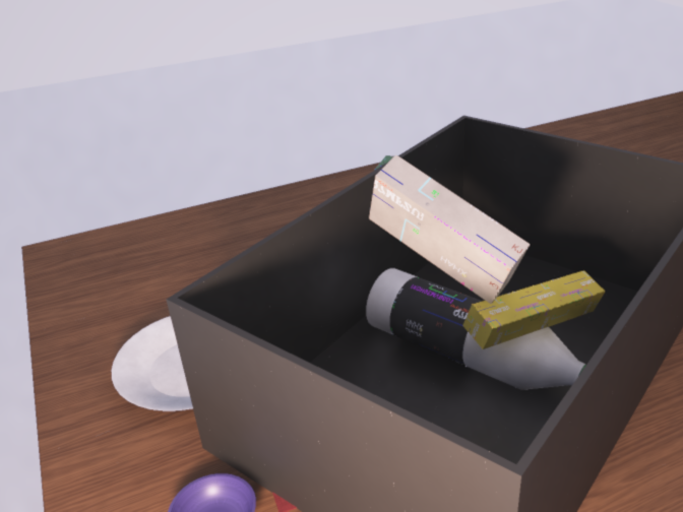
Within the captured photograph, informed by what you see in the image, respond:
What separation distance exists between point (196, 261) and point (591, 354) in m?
0.656

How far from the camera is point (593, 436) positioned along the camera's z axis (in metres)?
0.675

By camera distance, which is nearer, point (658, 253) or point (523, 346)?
point (523, 346)

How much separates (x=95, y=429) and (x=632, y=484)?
0.641 m

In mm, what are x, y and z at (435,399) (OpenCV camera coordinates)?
(119, 182, 878)

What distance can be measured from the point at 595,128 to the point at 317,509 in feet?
3.903

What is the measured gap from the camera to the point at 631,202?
3.225ft

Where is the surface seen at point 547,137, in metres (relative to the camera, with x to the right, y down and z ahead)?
(0.306, -0.176, 1.022)

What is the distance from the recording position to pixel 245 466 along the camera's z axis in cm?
79.2

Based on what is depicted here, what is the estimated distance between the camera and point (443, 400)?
0.876 metres

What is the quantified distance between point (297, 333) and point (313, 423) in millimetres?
266

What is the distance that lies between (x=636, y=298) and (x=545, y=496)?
22.0 centimetres

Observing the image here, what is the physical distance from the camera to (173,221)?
4.349 ft

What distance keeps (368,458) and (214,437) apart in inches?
9.88

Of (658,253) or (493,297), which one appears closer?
(493,297)

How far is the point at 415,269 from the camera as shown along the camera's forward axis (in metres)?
1.117

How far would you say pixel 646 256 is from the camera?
3.300ft

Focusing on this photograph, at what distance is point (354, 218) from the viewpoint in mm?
937

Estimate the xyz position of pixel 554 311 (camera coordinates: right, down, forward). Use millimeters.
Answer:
(257, 67, 829)

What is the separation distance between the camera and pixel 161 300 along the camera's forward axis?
1.111 metres
